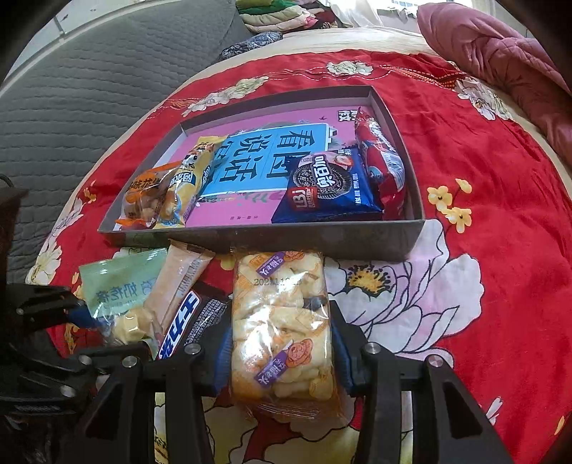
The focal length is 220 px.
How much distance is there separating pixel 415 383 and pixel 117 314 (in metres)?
0.186

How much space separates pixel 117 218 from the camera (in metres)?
0.209

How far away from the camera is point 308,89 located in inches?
8.89

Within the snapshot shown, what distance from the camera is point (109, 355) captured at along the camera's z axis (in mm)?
94

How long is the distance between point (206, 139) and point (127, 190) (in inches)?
4.00

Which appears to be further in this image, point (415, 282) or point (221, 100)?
point (221, 100)

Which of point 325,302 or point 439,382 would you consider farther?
point 325,302

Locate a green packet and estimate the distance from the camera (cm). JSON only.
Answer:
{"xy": [121, 281], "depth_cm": 13.2}

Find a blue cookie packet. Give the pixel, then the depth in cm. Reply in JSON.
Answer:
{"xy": [329, 182], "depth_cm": 13.2}

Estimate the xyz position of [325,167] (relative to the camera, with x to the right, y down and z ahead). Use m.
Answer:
(0.028, -0.056, 0.140)

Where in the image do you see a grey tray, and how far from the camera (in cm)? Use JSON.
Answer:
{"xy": [286, 239], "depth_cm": 12.6}

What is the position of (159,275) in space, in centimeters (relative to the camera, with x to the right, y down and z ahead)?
(-8.8, 1.8, 13.8)

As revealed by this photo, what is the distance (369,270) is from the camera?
0.404 feet

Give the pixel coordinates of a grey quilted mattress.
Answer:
(89, 89)

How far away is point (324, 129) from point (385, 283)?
0.585 ft

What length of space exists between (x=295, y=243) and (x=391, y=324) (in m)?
0.072

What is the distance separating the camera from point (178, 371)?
0.202 ft

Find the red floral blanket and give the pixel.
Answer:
[482, 268]

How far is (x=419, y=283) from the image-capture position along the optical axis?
0.107m

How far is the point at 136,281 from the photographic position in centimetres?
13.7

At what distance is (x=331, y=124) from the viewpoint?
0.701 feet

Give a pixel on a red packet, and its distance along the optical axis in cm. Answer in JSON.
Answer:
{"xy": [384, 160], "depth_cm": 12.0}

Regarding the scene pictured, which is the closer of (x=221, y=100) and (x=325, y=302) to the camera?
(x=325, y=302)
